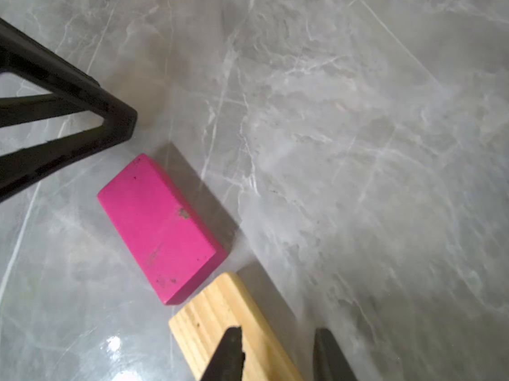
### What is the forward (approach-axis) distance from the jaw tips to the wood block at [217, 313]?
0.7 in.

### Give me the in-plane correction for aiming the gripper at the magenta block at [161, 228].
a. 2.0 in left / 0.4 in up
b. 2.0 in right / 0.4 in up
a

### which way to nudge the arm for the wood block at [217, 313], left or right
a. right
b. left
b

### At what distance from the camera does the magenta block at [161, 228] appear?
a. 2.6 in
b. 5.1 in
b

